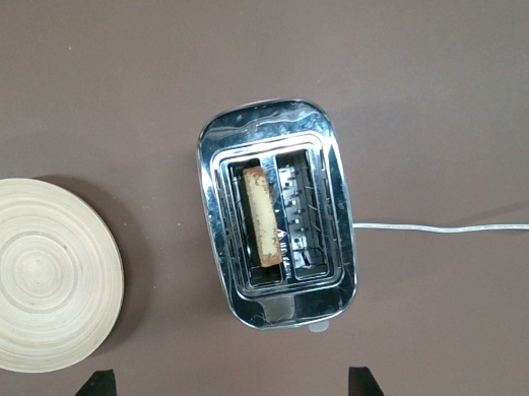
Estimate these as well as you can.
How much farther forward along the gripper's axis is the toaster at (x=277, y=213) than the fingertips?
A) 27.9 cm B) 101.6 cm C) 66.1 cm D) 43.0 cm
A) 27.9 cm
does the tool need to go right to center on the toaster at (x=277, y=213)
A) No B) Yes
B) Yes
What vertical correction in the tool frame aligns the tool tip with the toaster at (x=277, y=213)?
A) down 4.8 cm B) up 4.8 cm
B) up 4.8 cm
